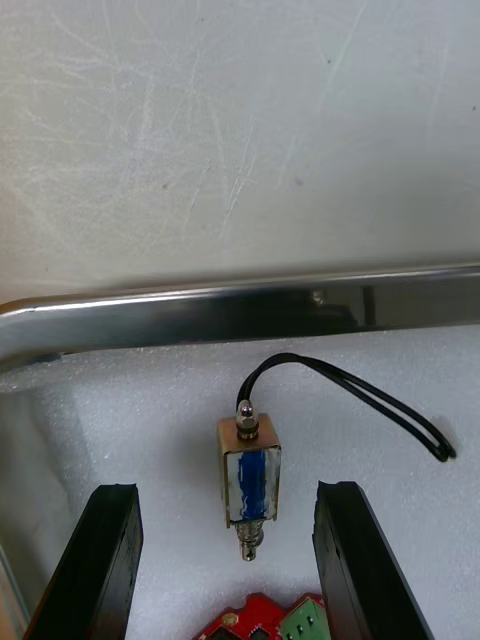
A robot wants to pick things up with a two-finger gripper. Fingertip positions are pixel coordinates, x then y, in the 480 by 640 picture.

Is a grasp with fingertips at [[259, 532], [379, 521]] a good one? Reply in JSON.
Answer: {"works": false, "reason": "finger_hits_object"}

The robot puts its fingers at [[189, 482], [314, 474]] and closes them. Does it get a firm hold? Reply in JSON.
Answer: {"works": true}

